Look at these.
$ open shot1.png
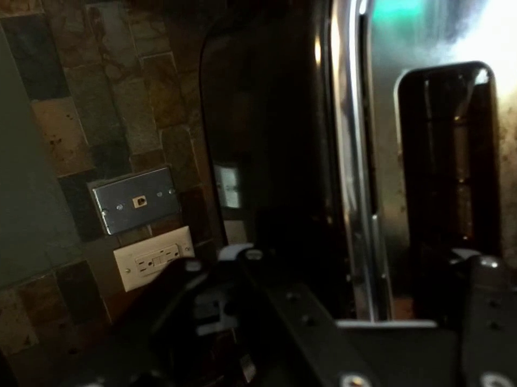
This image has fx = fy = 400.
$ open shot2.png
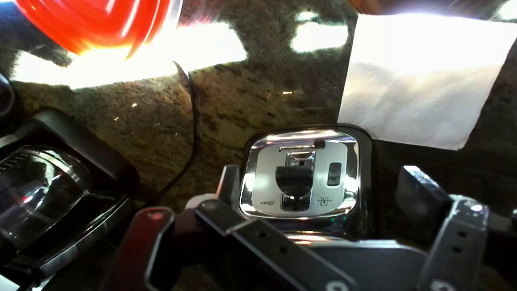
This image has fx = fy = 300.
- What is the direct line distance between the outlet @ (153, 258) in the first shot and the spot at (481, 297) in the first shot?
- 575 millimeters.
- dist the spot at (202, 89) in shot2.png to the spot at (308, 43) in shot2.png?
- 155 millimeters.
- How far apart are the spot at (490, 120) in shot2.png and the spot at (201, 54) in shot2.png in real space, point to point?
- 364 millimeters.
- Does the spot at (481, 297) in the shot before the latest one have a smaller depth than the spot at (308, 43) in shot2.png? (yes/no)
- Yes.
